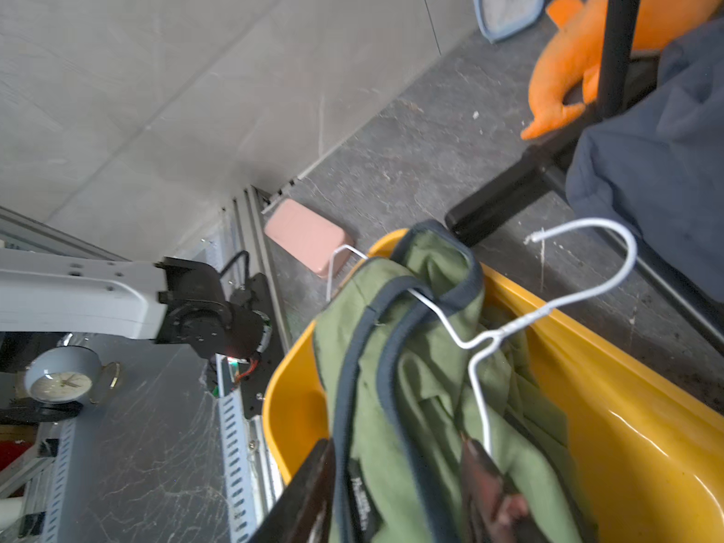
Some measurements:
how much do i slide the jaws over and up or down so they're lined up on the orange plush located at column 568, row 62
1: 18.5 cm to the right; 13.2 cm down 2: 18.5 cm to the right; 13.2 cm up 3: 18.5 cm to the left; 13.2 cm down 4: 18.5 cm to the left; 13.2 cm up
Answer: 2: 18.5 cm to the right; 13.2 cm up
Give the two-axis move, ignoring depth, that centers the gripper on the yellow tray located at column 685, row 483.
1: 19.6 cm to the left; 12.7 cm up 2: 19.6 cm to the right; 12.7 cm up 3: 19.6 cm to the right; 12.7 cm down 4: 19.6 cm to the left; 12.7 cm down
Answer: 3: 19.6 cm to the right; 12.7 cm down
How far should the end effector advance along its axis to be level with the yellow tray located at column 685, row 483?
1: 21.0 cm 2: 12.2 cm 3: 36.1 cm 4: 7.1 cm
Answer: 4: 7.1 cm
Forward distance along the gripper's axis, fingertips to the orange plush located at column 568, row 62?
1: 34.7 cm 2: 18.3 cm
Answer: 1: 34.7 cm
